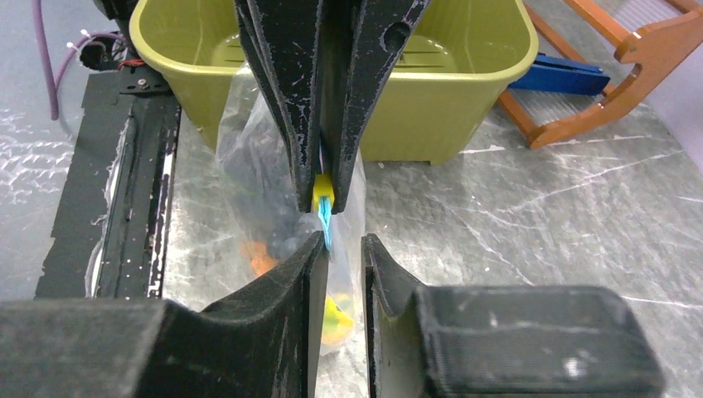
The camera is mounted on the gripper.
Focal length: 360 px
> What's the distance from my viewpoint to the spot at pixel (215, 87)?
About 30.9 cm
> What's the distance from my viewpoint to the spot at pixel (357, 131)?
About 12.3 cm
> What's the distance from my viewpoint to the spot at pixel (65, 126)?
About 45.3 cm
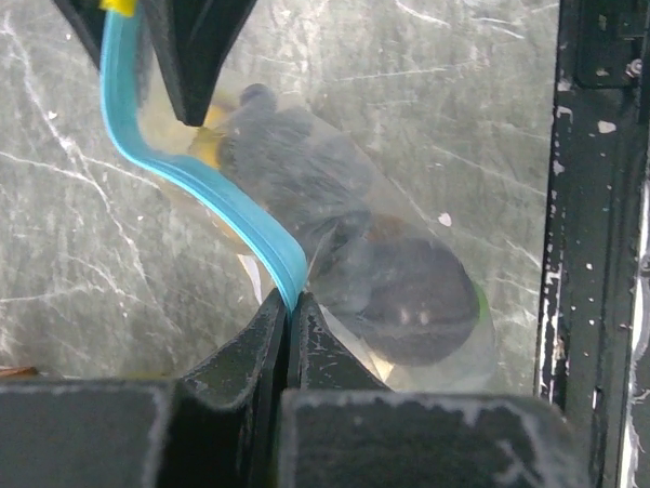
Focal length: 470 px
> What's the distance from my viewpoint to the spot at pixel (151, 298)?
About 43.3 cm
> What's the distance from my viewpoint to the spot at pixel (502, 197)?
About 35.9 cm
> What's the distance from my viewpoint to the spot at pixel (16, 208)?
About 46.6 cm
